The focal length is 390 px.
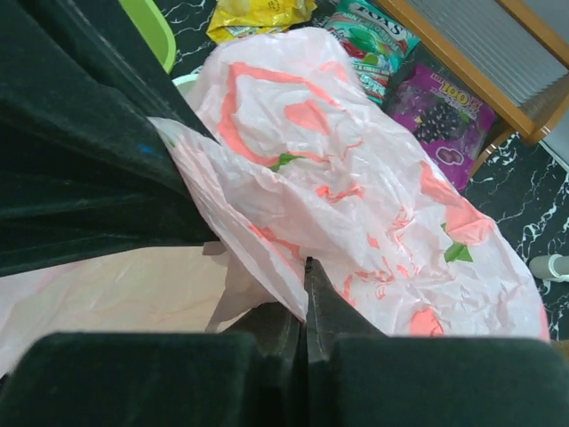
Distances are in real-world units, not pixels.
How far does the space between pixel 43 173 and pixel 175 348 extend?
5.9 centimetres

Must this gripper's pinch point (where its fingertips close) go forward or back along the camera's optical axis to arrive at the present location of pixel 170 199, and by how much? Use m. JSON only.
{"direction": "back", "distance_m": 0.060}

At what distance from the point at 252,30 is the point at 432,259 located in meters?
0.453

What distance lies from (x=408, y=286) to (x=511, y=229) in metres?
0.489

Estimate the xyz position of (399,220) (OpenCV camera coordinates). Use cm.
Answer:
(5.6, 0.3, 18.6)

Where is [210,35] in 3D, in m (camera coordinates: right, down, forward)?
(-0.098, -0.236, 0.518)

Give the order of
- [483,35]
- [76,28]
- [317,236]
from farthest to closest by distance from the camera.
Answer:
1. [483,35]
2. [317,236]
3. [76,28]

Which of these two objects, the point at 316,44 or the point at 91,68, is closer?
the point at 91,68

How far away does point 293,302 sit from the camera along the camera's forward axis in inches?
3.79

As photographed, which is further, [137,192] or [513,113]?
[513,113]

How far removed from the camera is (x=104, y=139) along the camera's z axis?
0.065 m

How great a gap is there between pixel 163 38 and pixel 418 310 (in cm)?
44.6

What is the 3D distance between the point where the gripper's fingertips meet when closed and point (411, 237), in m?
0.070

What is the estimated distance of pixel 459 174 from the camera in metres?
0.485

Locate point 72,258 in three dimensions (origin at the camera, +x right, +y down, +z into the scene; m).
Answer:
(-0.051, 0.011, 0.096)

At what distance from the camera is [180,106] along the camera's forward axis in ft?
0.290

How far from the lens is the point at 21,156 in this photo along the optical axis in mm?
71

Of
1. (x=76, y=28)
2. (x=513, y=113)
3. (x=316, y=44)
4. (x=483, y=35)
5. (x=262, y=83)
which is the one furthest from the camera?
(x=483, y=35)

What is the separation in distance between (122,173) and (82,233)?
0.091 ft

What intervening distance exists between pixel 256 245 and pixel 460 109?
1.632 feet

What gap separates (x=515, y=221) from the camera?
577 mm

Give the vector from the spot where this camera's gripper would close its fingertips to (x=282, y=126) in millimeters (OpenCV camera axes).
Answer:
(-9, -59, 22)

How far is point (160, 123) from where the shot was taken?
3.15 inches

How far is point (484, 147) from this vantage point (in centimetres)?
54.6

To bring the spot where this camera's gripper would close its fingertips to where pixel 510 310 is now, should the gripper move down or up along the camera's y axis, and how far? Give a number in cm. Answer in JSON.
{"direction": "down", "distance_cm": 3.3}

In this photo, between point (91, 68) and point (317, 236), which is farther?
point (317, 236)

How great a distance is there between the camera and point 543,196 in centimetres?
59.4
